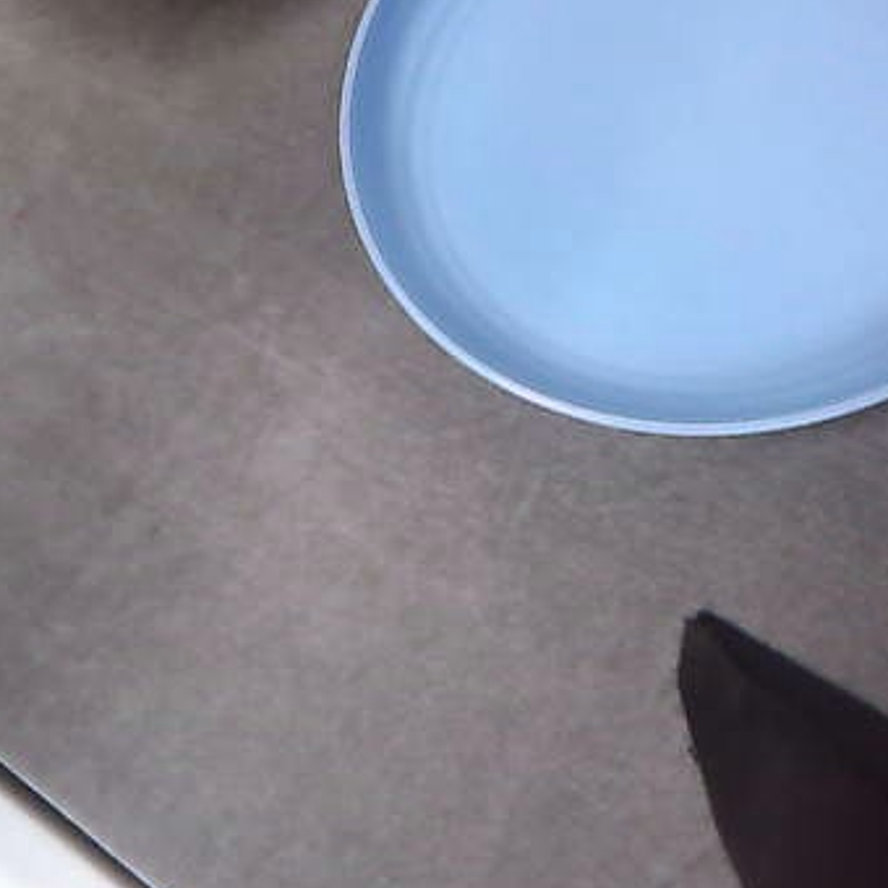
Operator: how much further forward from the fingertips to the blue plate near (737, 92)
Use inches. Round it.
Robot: 9
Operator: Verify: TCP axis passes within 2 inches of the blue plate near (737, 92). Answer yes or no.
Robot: No
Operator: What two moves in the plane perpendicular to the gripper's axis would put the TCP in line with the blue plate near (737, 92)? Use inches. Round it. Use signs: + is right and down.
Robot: [5, -1]
